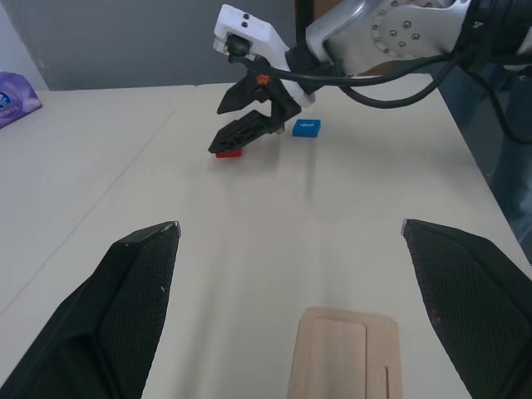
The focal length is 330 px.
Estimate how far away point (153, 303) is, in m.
0.080
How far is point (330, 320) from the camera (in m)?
0.226
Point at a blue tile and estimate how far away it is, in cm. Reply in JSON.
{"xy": [307, 128], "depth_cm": 41.0}
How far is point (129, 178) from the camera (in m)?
0.401
